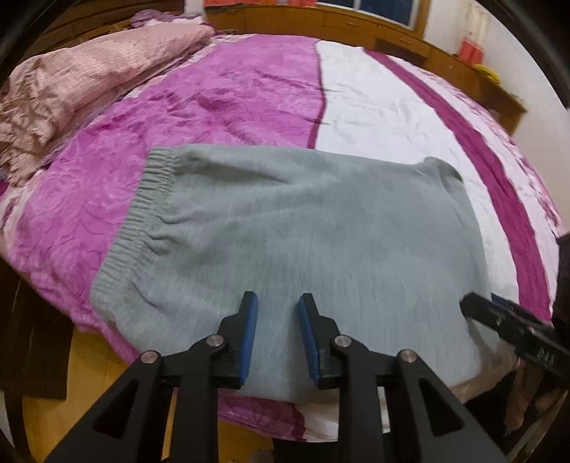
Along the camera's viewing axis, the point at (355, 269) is 12.9 centimetres out.
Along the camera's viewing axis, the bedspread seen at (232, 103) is 24.7 centimetres out.
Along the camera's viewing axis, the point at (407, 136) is 25.7 centimetres out.
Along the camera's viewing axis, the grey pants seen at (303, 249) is 13.1 centimetres out.
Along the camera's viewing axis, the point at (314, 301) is 11.8 centimetres out.
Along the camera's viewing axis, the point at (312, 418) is 9.1 centimetres out.
